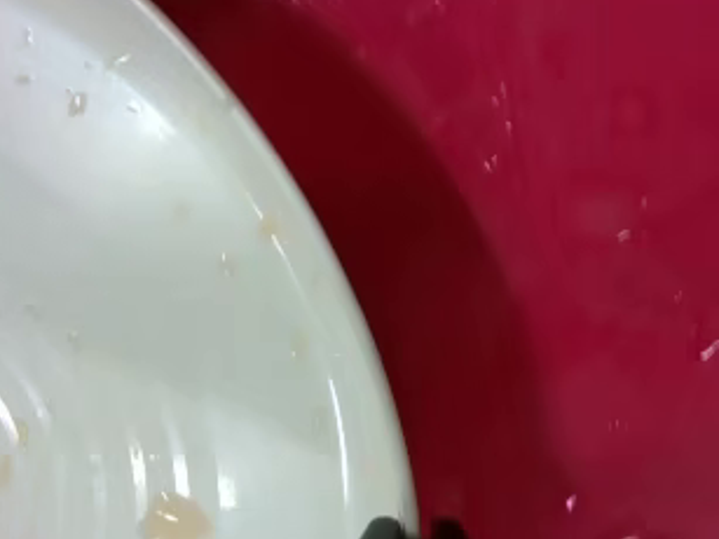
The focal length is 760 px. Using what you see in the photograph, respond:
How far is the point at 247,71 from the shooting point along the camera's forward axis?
0.337 ft

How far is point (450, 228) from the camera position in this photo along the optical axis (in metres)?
0.101

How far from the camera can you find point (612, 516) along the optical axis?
105mm

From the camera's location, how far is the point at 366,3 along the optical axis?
0.317ft

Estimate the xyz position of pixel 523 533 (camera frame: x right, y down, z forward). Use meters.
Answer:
(0.024, 0.039, 0.109)

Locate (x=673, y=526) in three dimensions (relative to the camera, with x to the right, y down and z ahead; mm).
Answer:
(44, 36, 103)

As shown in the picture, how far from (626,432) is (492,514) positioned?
23 mm

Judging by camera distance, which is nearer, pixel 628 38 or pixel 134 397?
pixel 628 38

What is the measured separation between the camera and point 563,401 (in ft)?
0.337

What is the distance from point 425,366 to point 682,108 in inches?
1.88

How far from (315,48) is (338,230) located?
0.080ft

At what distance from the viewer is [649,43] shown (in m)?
0.089

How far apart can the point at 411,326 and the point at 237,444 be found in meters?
0.029

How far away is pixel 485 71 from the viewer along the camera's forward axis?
3.72 inches

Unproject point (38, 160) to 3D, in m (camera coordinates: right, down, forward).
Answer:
(-0.043, -0.015, 0.107)

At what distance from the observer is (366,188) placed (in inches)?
4.03

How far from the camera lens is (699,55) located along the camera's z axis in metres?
0.088

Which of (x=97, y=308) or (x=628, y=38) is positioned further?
(x=97, y=308)

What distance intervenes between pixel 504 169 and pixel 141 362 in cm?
5.7

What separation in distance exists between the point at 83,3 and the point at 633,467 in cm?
9.6
